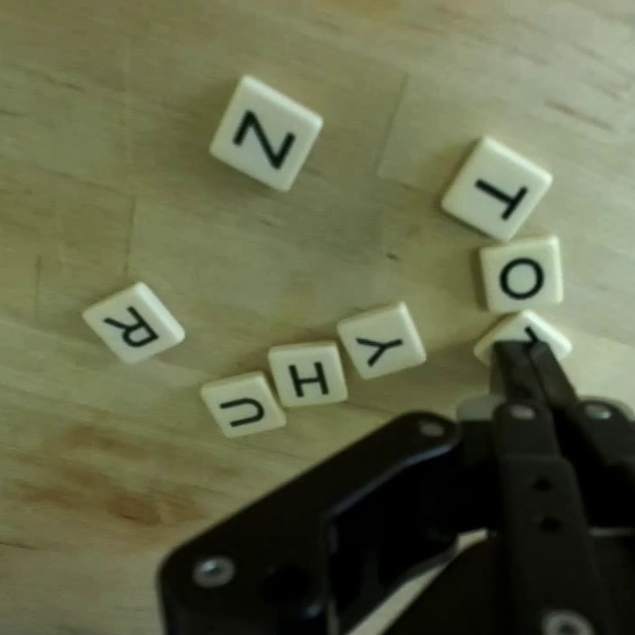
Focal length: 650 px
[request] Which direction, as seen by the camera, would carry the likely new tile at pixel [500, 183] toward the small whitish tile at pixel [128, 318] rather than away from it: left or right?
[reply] left
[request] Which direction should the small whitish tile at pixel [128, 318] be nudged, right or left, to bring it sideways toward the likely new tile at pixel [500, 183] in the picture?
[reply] right
